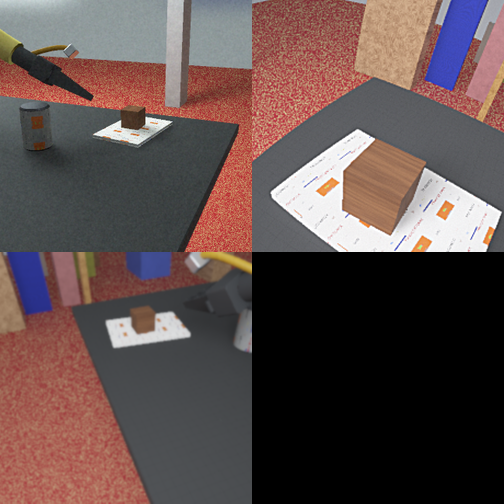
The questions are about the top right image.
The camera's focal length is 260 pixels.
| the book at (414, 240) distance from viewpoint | 8.5 in |
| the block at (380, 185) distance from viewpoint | 7.7 in |
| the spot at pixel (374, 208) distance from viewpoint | 8.2 in |
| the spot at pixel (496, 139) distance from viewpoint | 15.6 in |
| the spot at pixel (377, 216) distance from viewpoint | 8.3 in |
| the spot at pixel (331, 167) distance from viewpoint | 11.0 in |
